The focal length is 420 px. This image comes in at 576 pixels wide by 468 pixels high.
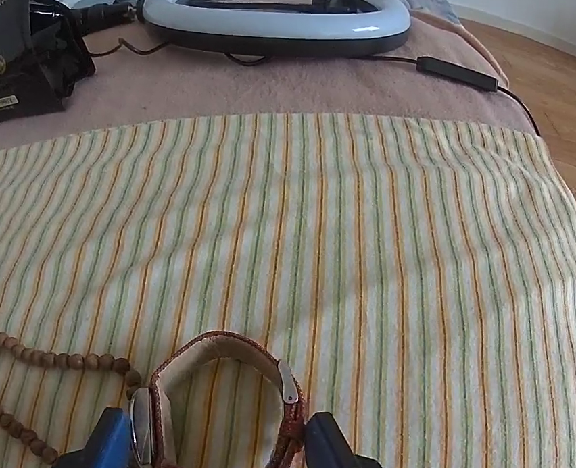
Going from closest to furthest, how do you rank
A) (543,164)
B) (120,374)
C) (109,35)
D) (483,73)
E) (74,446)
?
1. (74,446)
2. (120,374)
3. (543,164)
4. (483,73)
5. (109,35)

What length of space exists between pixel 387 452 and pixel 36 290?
0.552ft

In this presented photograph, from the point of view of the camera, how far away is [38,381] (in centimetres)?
14.1

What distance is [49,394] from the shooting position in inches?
5.41

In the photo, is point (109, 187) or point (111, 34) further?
point (111, 34)

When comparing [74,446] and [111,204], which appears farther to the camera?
[111,204]

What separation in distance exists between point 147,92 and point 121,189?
110mm

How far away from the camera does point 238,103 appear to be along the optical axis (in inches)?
10.55

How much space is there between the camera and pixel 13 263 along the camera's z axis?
0.582ft

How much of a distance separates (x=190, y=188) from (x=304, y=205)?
5.8 cm

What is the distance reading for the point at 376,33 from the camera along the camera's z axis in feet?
0.997

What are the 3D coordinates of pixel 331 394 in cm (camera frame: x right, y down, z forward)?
(1.8, 5.9, 14.6)

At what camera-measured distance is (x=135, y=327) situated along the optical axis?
159 millimetres

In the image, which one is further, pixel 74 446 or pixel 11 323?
pixel 11 323

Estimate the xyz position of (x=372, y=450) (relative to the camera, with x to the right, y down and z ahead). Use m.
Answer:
(0.033, 0.075, 0.133)

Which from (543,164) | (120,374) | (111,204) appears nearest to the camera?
(120,374)

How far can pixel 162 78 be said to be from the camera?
296 mm

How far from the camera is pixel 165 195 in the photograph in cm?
20.5

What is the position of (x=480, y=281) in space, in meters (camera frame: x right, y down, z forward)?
(0.090, 0.018, 0.179)

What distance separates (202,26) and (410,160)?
0.608ft

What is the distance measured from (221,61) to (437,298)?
9.56 inches

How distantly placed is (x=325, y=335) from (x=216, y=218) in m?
0.076

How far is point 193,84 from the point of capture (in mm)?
287
